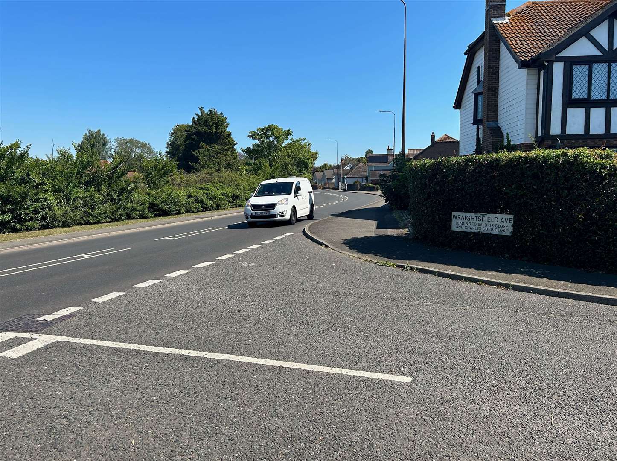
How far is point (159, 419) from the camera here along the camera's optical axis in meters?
3.18

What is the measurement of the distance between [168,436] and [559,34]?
20926 millimetres

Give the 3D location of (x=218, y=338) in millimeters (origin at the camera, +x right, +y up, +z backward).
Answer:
(-990, -1187, -4871)

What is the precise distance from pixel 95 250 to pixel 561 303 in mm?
11578

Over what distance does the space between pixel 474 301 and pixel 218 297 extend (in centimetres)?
381

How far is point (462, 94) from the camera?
82.4 feet

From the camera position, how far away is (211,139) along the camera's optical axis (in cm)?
7162

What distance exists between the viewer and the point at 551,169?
8.66 meters

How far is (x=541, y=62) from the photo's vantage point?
16203mm

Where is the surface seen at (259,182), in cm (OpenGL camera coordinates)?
(-462, 450, -4159)

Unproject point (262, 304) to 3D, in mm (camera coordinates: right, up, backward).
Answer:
(-654, -1052, -6273)

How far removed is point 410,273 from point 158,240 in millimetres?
9310

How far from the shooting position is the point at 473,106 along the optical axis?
21.6 metres

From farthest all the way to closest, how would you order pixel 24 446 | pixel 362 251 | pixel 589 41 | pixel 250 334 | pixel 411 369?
pixel 589 41, pixel 362 251, pixel 250 334, pixel 411 369, pixel 24 446

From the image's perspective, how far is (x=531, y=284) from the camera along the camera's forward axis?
7305 mm

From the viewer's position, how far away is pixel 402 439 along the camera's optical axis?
2.91 meters

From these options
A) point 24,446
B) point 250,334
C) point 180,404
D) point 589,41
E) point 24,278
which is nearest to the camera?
point 24,446

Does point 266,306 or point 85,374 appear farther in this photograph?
point 266,306

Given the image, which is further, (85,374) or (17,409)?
(85,374)

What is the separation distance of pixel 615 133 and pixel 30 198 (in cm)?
2218

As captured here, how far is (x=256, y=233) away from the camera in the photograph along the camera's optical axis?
16.0 m

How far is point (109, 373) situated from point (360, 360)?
2.29 meters

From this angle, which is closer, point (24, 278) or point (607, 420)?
point (607, 420)
